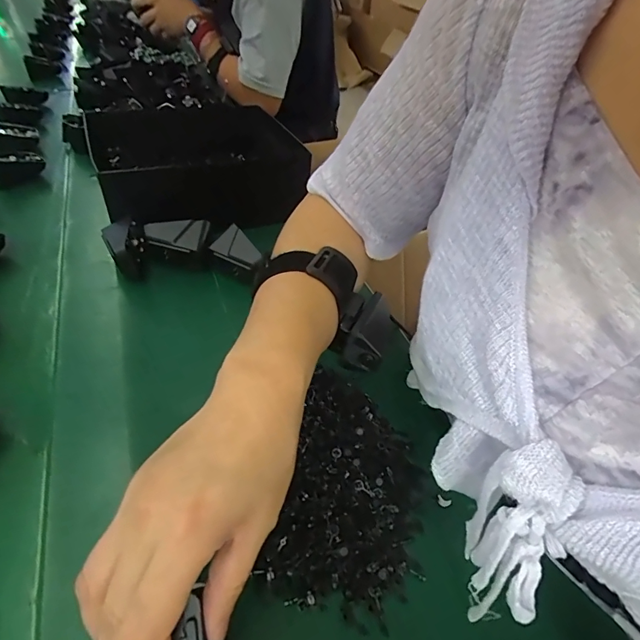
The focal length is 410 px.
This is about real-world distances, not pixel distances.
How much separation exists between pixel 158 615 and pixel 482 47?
27.6 centimetres

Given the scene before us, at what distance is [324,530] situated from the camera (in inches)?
9.95

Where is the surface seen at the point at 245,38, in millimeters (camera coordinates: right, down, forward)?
(-135, -512, 750)

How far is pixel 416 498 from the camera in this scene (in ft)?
0.940

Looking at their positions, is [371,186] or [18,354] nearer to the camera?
[371,186]

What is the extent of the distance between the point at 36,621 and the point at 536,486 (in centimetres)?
26.0

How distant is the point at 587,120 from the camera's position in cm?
15.5

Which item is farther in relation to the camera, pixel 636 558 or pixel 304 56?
pixel 304 56

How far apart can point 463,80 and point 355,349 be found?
166 mm

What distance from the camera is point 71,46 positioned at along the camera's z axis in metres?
1.003

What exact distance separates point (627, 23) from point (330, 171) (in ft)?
0.624

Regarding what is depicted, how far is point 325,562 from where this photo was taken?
242 millimetres

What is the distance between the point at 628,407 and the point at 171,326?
1.174 feet

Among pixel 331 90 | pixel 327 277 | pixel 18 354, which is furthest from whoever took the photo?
pixel 331 90

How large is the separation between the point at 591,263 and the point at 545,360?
4.3 cm

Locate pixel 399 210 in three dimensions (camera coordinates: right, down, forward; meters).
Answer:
(0.056, -0.077, 0.289)

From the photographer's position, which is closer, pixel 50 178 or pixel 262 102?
pixel 50 178

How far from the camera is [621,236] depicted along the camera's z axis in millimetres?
148

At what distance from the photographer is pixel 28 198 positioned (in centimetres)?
53.8

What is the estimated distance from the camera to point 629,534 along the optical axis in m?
0.139

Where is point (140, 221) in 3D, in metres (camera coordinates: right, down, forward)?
(-0.187, -0.103, 0.431)

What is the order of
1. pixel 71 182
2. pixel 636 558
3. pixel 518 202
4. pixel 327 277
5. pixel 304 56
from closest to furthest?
pixel 636 558 < pixel 518 202 < pixel 327 277 < pixel 71 182 < pixel 304 56

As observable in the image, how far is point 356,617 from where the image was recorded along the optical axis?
0.229m
